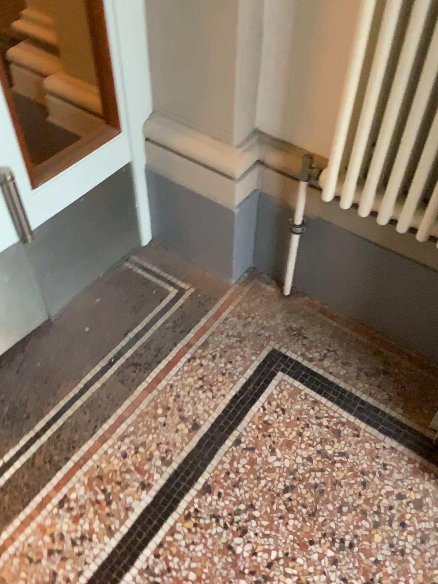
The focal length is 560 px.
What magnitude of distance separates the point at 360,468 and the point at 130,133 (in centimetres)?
101

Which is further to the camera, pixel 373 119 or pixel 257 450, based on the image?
pixel 257 450

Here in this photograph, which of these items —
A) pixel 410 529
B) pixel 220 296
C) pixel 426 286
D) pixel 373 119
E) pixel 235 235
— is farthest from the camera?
pixel 220 296

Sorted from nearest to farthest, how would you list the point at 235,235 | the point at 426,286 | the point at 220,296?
the point at 426,286
the point at 235,235
the point at 220,296

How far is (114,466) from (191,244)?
683mm

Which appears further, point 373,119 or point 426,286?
point 426,286

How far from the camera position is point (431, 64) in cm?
97

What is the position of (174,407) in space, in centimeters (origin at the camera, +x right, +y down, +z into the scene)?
(-11, 29, 141)

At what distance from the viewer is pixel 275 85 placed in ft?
4.39

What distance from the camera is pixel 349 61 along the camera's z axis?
1070mm

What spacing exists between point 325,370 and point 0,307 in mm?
842

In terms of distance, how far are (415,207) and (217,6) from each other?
596 millimetres

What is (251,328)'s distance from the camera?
1.57 metres

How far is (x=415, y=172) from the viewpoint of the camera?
1.13 metres

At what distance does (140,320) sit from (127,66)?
0.67 meters

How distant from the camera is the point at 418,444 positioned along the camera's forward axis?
1.34 m

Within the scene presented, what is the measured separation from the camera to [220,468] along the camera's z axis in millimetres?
1308

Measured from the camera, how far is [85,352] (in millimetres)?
1512

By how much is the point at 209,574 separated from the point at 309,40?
115 cm

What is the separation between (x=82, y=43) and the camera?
4.87ft

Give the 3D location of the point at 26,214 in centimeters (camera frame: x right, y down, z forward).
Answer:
(-45, -18, 131)

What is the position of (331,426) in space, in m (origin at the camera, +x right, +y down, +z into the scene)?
(0.28, 0.33, 1.38)

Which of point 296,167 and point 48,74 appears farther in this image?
point 48,74
